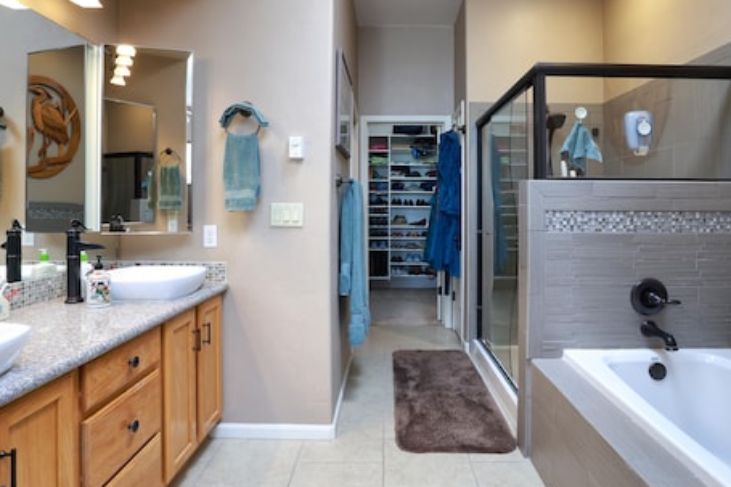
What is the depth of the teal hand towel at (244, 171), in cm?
208.0
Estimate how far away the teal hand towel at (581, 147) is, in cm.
220.7
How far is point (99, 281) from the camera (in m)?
1.67
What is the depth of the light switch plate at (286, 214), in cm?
213.9
